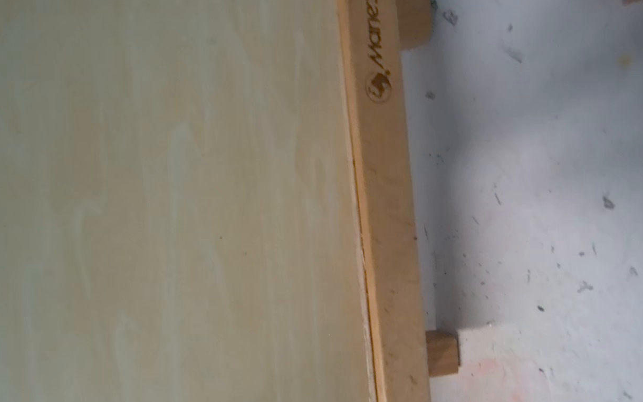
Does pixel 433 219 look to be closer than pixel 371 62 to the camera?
No

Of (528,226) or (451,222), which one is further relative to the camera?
(451,222)

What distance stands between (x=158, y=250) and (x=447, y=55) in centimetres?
14.1

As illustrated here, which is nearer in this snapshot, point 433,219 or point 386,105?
point 386,105

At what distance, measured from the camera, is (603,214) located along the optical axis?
115 mm

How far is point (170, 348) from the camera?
12.9 cm

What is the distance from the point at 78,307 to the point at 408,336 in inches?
4.25

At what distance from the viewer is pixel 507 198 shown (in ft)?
0.471

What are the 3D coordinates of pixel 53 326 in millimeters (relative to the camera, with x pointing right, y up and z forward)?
(-75, -34, 115)

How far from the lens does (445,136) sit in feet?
0.543

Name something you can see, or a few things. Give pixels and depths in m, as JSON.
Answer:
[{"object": "ledge", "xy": [387, 223], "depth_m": 0.134}]

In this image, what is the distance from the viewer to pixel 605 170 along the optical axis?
11.4 centimetres

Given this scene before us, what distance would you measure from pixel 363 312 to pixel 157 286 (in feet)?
0.242

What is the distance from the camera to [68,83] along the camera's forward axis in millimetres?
117

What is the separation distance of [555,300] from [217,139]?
0.144 meters

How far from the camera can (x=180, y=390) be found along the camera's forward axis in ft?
0.423

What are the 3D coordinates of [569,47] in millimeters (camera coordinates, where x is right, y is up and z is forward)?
(92, 53, 121)

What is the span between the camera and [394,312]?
13.4 centimetres
